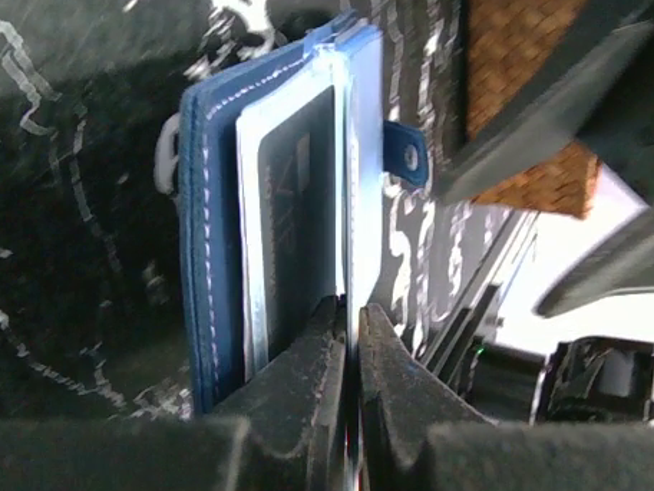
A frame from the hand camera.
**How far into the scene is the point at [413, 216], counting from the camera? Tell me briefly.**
About 13.3 inches from the camera.

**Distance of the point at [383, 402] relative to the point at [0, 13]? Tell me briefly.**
Roughly 3.8 inches.

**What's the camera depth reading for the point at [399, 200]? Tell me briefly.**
Close to 12.3 inches.

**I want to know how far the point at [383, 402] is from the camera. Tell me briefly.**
3.3 inches, roughly.

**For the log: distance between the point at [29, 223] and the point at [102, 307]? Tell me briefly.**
1.2 inches or so.

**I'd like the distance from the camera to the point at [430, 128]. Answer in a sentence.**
The point at [430, 128] sits about 13.2 inches away.

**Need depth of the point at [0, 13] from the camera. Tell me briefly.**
Estimated at 4.5 inches.

